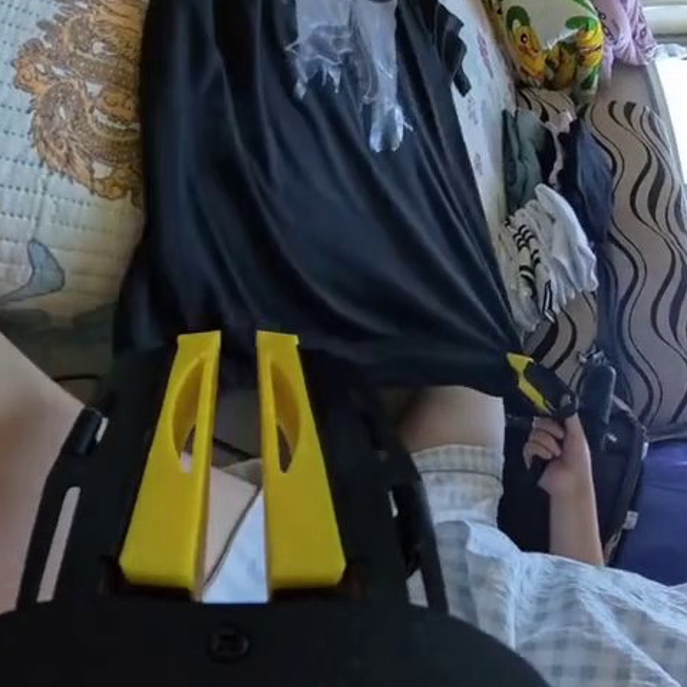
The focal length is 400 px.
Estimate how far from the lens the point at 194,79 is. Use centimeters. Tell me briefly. Depth: 26 cm.
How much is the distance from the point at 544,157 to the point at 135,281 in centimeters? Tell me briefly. Around 129 cm.
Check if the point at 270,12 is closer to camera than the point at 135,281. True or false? False
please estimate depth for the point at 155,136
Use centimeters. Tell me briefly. Estimated at 24 cm.
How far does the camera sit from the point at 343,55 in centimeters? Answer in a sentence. That's 41 cm.
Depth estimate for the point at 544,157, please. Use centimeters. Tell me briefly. 112 cm.
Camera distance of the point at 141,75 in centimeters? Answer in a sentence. That's 23 cm.
